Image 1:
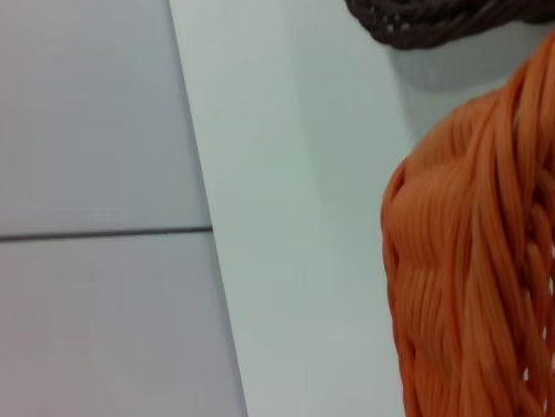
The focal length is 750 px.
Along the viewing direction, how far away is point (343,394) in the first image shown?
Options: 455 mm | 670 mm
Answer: 455 mm
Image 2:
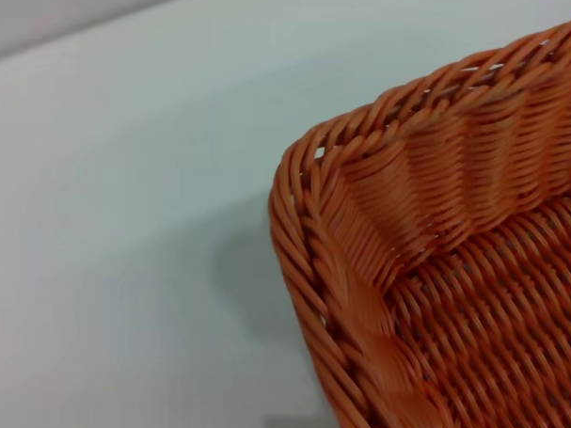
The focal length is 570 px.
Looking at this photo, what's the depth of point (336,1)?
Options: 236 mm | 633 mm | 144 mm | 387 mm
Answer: 387 mm
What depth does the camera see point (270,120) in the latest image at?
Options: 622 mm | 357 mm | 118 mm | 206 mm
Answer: 357 mm
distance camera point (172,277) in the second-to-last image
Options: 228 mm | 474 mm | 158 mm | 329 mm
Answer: 474 mm
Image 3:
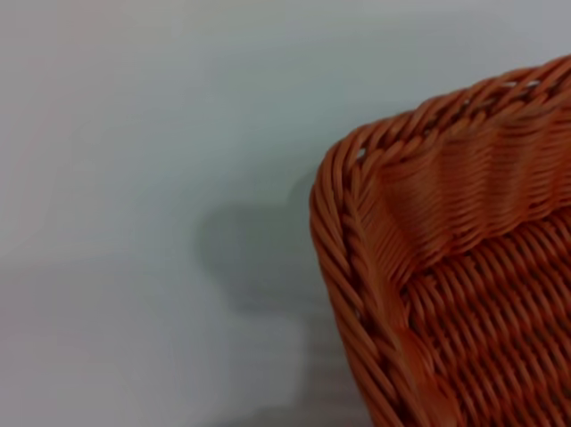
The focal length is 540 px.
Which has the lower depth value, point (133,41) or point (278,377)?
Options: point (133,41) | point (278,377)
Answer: point (278,377)
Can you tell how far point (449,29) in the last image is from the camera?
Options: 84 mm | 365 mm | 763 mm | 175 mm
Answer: 365 mm
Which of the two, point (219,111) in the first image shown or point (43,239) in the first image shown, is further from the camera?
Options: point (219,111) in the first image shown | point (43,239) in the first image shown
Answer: point (219,111) in the first image shown
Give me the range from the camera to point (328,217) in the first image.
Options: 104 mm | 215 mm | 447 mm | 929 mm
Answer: 447 mm
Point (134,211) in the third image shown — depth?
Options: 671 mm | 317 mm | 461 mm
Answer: 317 mm
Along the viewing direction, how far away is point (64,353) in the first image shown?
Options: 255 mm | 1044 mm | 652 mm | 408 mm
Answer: 408 mm
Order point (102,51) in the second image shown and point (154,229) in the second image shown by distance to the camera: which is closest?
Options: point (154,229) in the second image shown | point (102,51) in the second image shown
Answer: point (154,229) in the second image shown
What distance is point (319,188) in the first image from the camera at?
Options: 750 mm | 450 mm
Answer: 450 mm
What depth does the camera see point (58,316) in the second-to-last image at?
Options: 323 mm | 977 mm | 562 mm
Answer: 323 mm
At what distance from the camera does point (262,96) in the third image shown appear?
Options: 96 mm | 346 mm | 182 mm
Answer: 346 mm
